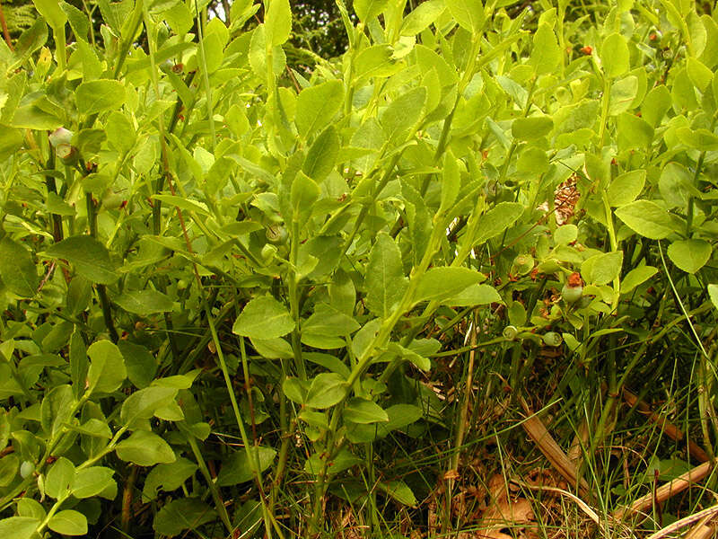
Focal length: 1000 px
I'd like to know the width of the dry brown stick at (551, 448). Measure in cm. Maybe 0.6 cm.
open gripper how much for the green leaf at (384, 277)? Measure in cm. 1.3 cm, roughly.
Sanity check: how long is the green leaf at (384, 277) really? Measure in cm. 2.6 cm or so.
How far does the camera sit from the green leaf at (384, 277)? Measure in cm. 31.4 cm or so.
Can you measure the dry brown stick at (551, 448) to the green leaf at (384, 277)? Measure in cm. About 11.8 cm apart.
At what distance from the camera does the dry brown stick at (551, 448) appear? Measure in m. 0.386 m or so.
